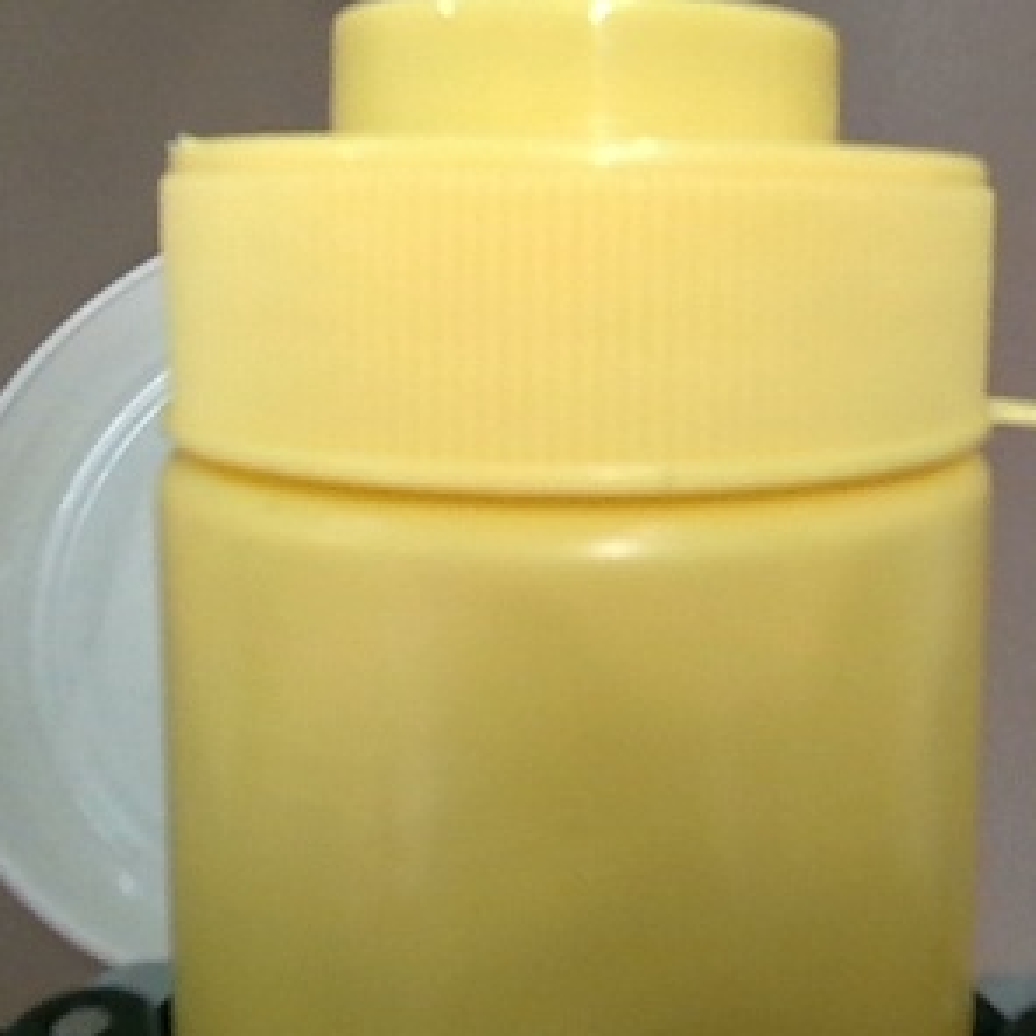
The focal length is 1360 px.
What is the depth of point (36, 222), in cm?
38.2
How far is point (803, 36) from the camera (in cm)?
8.6
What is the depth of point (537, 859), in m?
0.073
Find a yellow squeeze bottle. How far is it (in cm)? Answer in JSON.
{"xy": [579, 481], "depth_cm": 7.0}
